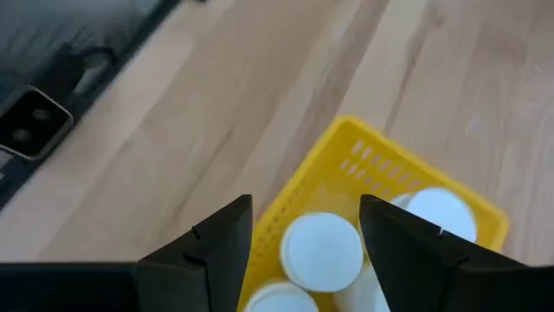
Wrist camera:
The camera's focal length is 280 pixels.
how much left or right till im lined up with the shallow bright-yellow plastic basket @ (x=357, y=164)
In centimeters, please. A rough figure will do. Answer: Probably 4 centimeters right.
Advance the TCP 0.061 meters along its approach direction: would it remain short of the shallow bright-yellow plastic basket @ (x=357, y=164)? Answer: Yes
